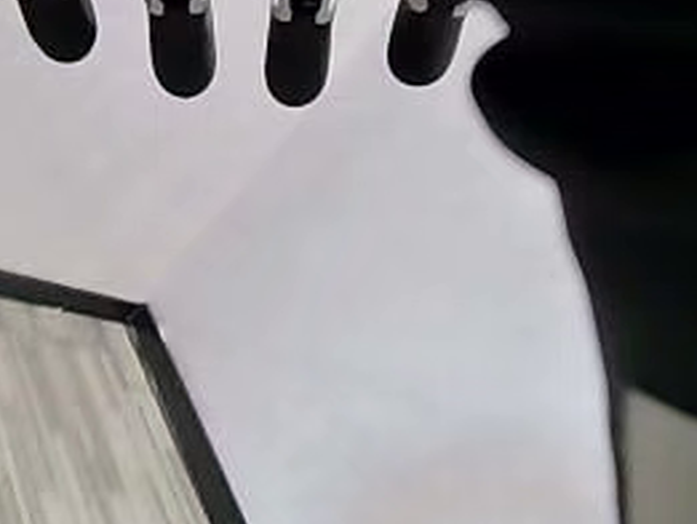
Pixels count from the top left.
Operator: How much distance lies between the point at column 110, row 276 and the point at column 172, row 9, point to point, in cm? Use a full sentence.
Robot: The straight-line distance between the point at column 110, row 276 and the point at column 172, row 9 is 103.3 centimeters.
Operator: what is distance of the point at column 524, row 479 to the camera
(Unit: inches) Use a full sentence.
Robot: From where the picture was taken, the point at column 524, row 479 is about 33.9 inches away.
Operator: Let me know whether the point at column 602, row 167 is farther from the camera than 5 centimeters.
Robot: yes
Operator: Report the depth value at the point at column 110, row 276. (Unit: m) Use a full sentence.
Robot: The estimated depth of the point at column 110, row 276 from the camera is 1.174 meters.
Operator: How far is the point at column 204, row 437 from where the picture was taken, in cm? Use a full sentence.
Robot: The camera is separated from the point at column 204, row 437 by 110.7 centimeters.
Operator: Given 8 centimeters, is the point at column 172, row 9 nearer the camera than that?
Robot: no
